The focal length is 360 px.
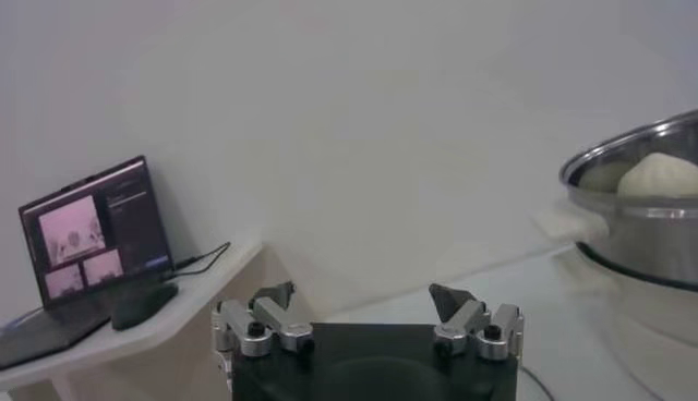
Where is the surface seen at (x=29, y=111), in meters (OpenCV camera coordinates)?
(-0.702, -0.198, 0.778)

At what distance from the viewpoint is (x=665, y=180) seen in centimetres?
36.4

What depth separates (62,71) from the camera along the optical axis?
746 millimetres

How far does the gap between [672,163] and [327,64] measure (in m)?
0.53

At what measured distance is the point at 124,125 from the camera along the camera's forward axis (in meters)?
0.75

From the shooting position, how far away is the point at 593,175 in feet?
1.38

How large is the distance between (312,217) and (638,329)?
0.54 m

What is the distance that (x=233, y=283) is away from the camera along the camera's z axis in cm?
79.0

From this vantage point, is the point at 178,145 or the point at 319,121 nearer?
the point at 319,121

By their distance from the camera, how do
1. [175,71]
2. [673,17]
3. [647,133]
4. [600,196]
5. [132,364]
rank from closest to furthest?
1. [600,196]
2. [647,133]
3. [673,17]
4. [175,71]
5. [132,364]

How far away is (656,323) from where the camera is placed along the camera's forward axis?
1.000 feet

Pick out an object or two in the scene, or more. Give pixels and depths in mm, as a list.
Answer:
- laptop [96,231]: 774 mm

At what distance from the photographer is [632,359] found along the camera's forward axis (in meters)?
0.36

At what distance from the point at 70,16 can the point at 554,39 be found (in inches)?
36.34

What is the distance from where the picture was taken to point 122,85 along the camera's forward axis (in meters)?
0.73

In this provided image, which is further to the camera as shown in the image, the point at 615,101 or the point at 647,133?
the point at 615,101

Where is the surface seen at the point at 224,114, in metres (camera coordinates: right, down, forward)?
(-0.253, -0.174, 0.715)

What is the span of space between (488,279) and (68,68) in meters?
0.95
